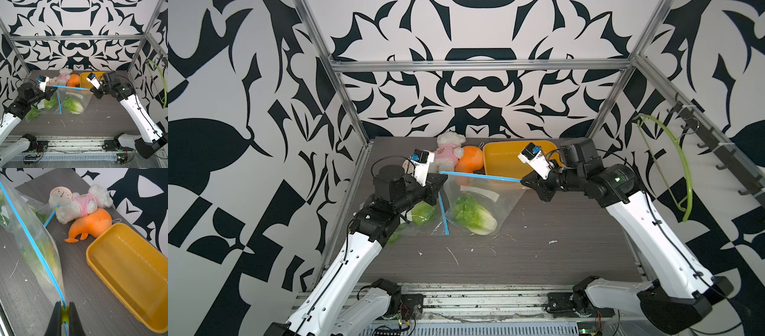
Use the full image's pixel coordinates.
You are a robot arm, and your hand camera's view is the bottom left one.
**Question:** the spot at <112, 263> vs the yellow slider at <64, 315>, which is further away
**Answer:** The spot at <112, 263>.

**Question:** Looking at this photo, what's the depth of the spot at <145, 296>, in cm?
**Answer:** Approximately 42.7cm.

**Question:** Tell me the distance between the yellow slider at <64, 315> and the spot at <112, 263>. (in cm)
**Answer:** Approximately 39.9cm.

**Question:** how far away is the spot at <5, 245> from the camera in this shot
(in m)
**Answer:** Approximately 0.394m.

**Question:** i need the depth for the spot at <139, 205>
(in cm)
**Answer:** Approximately 50.1cm.

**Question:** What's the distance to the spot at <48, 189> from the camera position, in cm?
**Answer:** Approximately 55.4cm.

